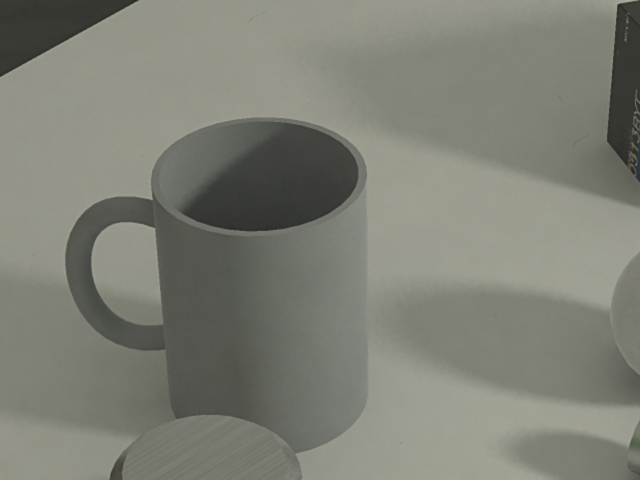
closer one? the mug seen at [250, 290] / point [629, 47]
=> The mug seen at [250, 290].
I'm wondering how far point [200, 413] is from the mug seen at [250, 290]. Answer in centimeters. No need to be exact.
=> ~7 cm.
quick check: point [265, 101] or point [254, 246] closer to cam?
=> Point [254, 246].
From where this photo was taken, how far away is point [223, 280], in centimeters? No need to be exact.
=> ~68 cm.
